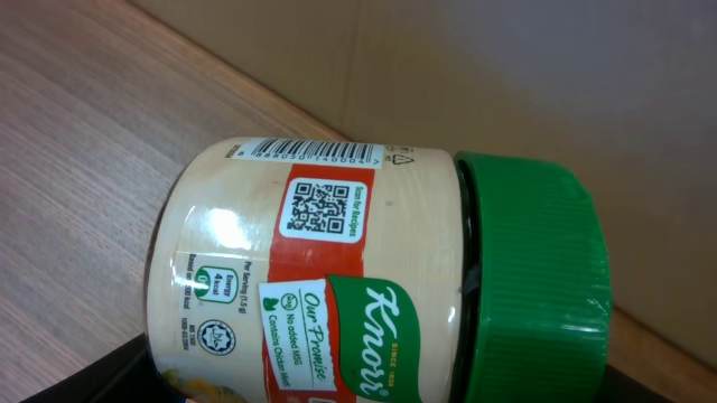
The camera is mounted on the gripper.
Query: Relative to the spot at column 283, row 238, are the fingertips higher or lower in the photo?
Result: Lower.
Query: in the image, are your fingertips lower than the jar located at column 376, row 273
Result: Yes.
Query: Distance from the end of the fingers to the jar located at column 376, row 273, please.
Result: 4.0 cm.
